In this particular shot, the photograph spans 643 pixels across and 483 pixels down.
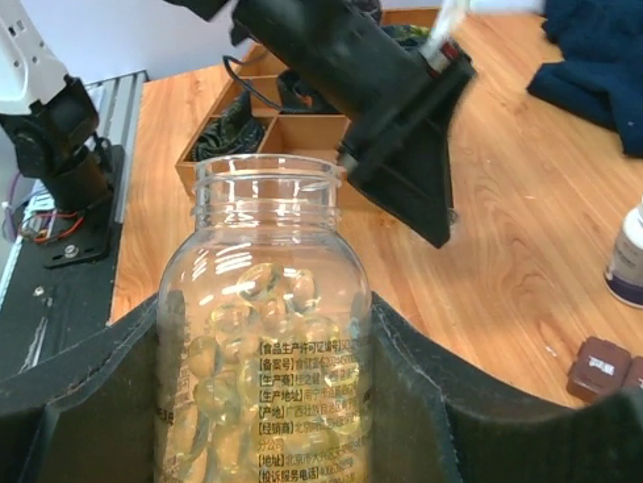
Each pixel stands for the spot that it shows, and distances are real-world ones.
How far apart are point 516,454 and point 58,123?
51.9 centimetres

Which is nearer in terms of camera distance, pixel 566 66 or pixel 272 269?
pixel 272 269

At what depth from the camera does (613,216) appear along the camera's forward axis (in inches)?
18.27

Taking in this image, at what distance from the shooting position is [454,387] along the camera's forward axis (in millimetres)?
80

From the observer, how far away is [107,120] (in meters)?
0.709

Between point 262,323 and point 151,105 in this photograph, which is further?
point 151,105

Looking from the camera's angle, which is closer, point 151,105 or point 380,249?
point 380,249

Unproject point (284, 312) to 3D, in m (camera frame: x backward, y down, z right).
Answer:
(-0.103, 0.014, -0.008)

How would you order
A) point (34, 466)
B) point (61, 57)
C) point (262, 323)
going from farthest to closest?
point (61, 57) > point (262, 323) > point (34, 466)

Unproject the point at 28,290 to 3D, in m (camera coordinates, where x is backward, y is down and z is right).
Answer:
(-0.499, 0.049, -0.297)

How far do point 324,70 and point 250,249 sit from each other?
24.0 cm

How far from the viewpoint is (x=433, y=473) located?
69mm

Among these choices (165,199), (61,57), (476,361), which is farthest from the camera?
(61,57)

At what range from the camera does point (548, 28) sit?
668 mm

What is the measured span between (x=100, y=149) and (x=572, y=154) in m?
0.529

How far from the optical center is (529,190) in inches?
19.70

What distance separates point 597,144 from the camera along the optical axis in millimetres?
530

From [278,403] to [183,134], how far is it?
0.607 m

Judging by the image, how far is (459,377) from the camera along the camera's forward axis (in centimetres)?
8.5

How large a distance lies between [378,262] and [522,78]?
0.332 meters

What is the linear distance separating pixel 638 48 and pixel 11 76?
0.642m

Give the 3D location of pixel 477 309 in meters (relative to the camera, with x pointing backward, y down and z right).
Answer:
(-0.417, 0.055, 0.125)

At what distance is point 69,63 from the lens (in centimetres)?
76.4
